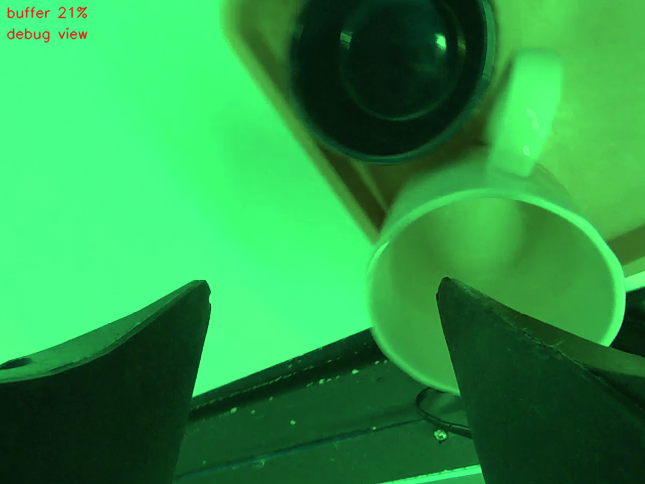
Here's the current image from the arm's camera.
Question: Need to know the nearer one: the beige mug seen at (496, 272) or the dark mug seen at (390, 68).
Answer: The dark mug

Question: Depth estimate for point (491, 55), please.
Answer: ~14.3 cm

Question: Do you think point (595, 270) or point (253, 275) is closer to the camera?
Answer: Point (595, 270)

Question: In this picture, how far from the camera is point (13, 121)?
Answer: ~30.0 cm

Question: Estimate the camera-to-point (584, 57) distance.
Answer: ~18.2 cm

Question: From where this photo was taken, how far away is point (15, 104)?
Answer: ~29.3 cm

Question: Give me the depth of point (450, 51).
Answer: ~18.3 cm

